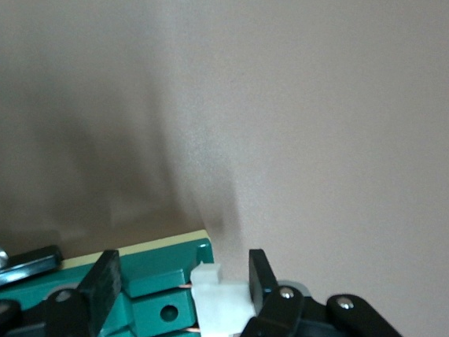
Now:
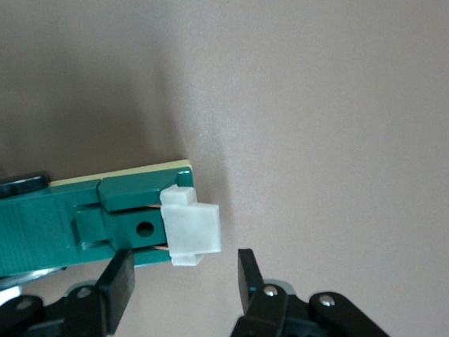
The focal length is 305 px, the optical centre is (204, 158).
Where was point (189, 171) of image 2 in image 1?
[209, 242]
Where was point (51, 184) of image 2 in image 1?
[65, 264]
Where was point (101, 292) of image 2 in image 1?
on the gripper
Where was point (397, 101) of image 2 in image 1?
[410, 157]
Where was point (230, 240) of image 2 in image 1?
hidden
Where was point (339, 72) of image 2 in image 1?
[353, 131]
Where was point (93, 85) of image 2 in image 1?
[108, 154]
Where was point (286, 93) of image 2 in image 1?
[302, 154]
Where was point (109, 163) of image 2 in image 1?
[125, 233]
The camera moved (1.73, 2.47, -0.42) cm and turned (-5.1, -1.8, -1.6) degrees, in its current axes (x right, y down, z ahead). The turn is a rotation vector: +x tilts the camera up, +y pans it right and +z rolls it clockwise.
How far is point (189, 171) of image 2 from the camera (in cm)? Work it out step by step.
Match in image 1: (209, 242)
Lens distortion: small
Corrected for the turn = (209, 242) rotated by (5.1, 1.8, 1.6) degrees = (216, 214)
Parallax in y = 214 - 171 = 43 px
Pixels from centre = 214 - 158 = 56 px
Depth = (focal length · move down - pixels from centre · move ahead) / parallax = (305 · 2.47 - 56 · (-0.42)) / 43 = (753.35 - (-23.52)) / 43 = 776.87 / 43 = 18.1 cm
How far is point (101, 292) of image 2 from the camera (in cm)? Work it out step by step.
Match in image 1: it moves with the camera, so can't triangulate
Estimated depth ≈ 11.6 cm
